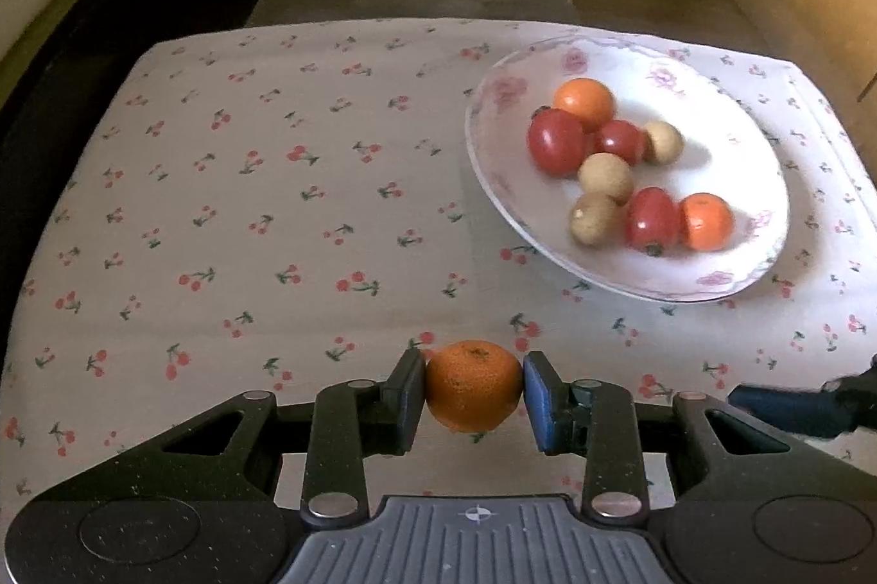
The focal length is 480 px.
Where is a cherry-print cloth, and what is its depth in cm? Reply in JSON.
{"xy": [235, 204], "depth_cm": 23.3}
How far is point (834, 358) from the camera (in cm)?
22.5
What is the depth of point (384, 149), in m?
0.26
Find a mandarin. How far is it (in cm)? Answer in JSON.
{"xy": [474, 385], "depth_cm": 14.3}
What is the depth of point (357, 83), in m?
0.29
